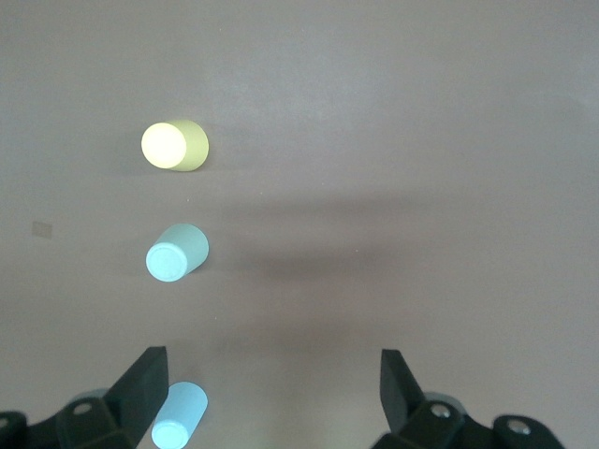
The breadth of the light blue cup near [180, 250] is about 0.064 m.
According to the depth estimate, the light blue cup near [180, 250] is 0.485 m from the camera.
